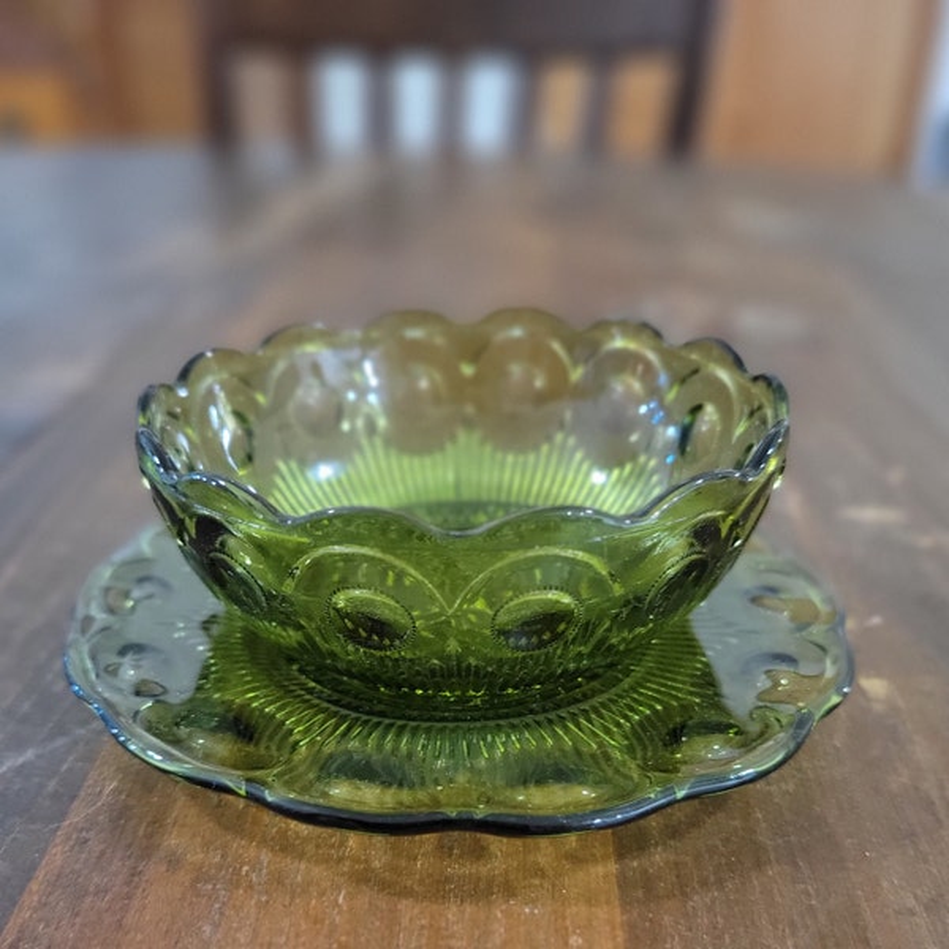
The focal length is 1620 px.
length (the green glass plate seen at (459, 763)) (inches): 7
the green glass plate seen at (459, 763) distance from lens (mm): 391
